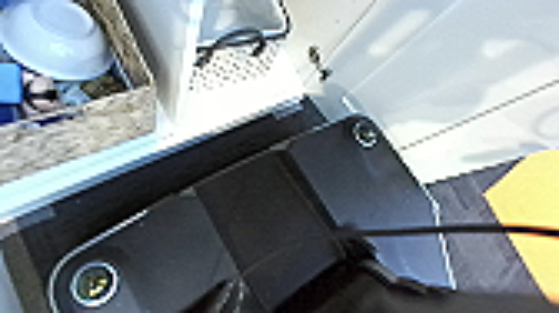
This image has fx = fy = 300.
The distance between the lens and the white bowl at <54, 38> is 543 millimeters.
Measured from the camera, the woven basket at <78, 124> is 472 millimeters away.
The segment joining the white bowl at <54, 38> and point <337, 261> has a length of 654 millimeters.
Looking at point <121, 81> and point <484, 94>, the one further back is point <121, 81>.
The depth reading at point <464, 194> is 1013 millimeters.
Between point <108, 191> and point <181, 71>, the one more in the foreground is point <181, 71>.
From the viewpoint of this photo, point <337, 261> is 529 millimeters away.
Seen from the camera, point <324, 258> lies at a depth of 526 millimeters.
